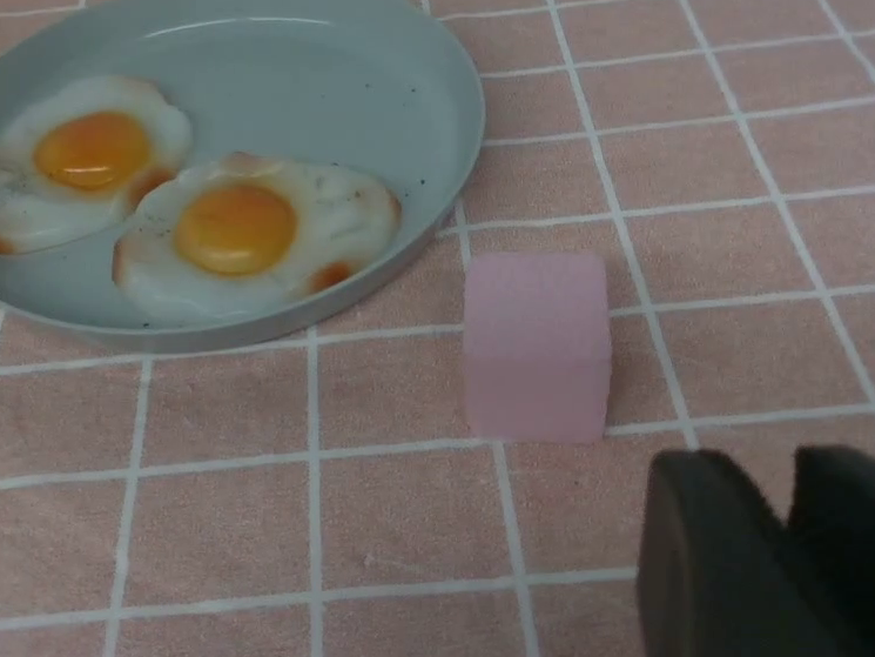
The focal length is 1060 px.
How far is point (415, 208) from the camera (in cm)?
33.6
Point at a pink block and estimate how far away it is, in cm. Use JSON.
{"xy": [536, 344], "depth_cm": 25.7}
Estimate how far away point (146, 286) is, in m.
0.324
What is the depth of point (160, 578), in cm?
25.9
